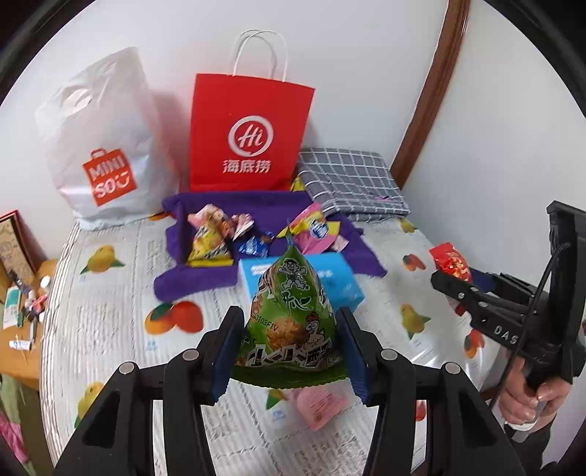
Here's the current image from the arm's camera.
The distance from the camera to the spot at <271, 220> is 44.7 cm.
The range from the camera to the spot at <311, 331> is 9.9 cm.
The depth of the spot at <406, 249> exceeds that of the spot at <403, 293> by 10.8 cm.
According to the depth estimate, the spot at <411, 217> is 74.2 cm from the camera.
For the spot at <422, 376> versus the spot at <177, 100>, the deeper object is the spot at <177, 100>.
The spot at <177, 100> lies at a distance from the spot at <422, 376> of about 53.5 cm.
